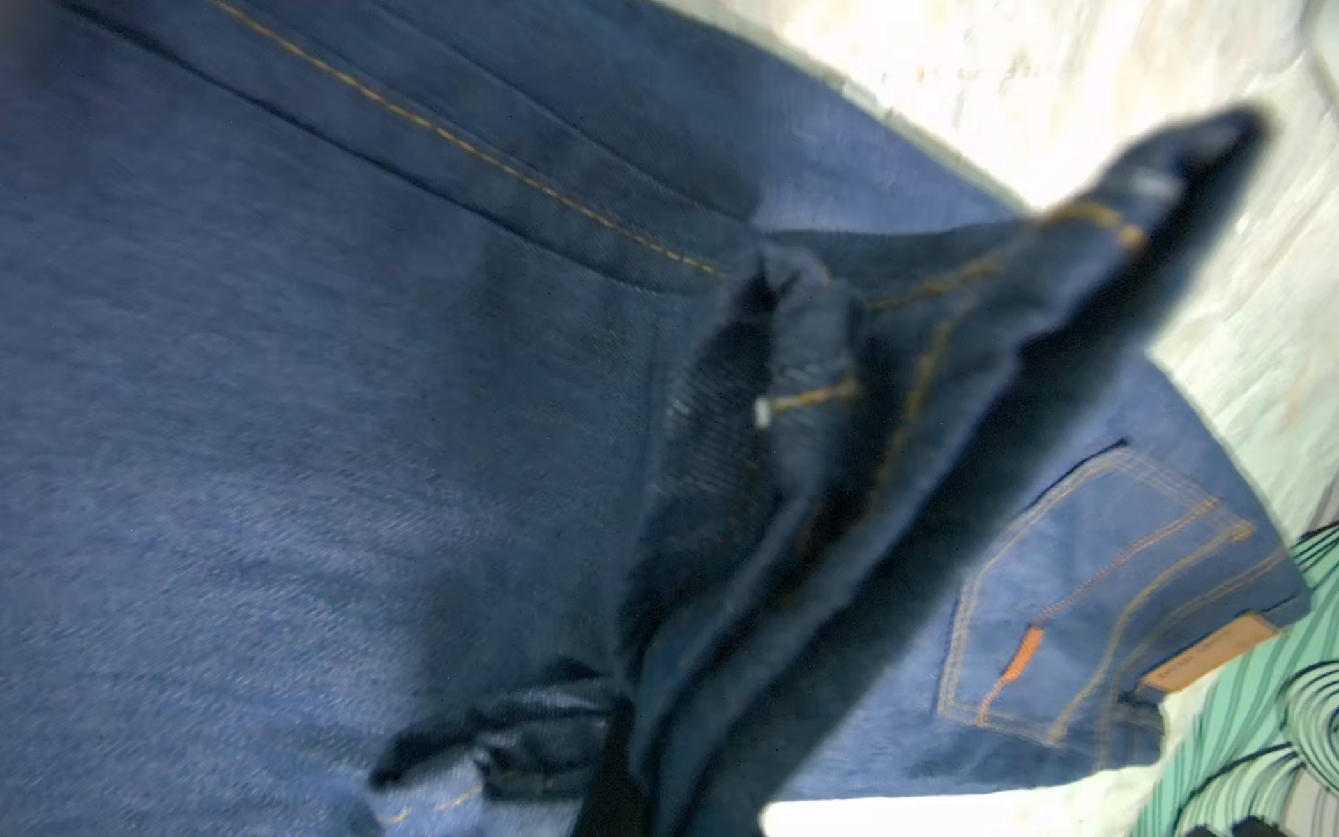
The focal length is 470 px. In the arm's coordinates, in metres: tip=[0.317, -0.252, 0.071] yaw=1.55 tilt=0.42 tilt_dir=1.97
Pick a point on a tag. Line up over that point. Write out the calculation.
Tag: at (1192, 664)
Where the gripper would land: (599, 563)
Offset right in the picture ≈ 0.408 m
Offset up in the picture ≈ -0.167 m
Picture right, in the arm's axes = (cos(yaw), sin(yaw)) = (cos(1.55), sin(1.55)) = (0.021, 1.000)
Picture up, in the arm's axes = (-sin(yaw), cos(yaw)) = (-1.000, 0.021)
Move = offset right × picture right + offset up × picture up = 0.408 × (0.021, 1.000) + (-0.167) × (-1.000, 0.021) = (0.176, 0.404) m
Target = tip + move = (0.317, -0.252) + (0.176, 0.404) = (0.493, 0.152) m
Length of the move = √(0.176² + 0.404²) = 0.441 m
Lined up before the move (within 0.02 m)? 0.441 ≥ 0.02, so no
